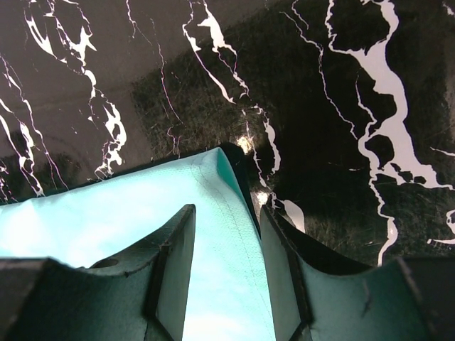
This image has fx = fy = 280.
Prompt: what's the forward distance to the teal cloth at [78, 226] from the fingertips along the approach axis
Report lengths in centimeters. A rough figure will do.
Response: 3

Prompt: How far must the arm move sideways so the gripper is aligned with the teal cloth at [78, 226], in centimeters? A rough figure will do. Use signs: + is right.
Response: -12

